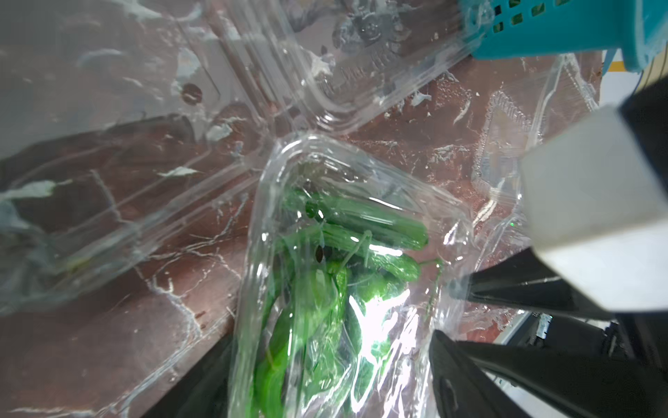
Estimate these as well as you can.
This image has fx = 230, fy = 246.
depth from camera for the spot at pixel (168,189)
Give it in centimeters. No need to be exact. The spot at pixel (168,189) sits about 12 centimeters away.
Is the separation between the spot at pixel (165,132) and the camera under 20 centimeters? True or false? true
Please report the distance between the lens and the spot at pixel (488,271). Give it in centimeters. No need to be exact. I'd say 15 centimeters.
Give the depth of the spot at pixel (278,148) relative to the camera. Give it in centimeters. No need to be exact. I'd say 14 centimeters.
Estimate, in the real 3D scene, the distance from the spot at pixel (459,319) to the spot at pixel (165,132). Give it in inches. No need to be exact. It comes to 12 inches.
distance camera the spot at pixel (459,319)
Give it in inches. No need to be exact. That's 10 inches.
